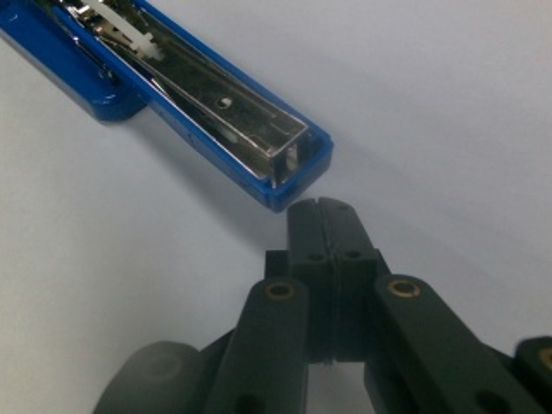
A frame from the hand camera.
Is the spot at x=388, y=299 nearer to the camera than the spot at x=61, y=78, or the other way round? The spot at x=388, y=299
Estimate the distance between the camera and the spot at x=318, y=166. 0.098 m
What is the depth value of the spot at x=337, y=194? 0.131 m
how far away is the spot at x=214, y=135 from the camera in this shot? 0.103 m
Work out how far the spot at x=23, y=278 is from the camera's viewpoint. 0.123 m
